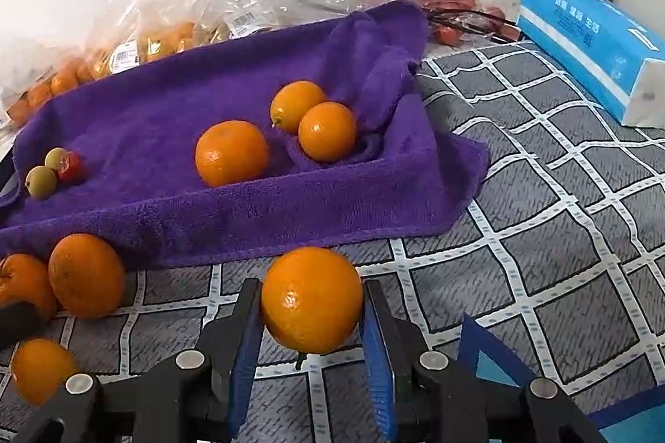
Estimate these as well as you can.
[INFO] point-to-point distance the blue tissue pack @ (563, 5)–the smooth orange @ (312, 301): 11.2 in
[INFO] required jaw opening for the smooth orange @ (312, 301): 1.2 in
[INFO] deeper of the blue tissue pack and the smooth orange @ (312, 301): the blue tissue pack
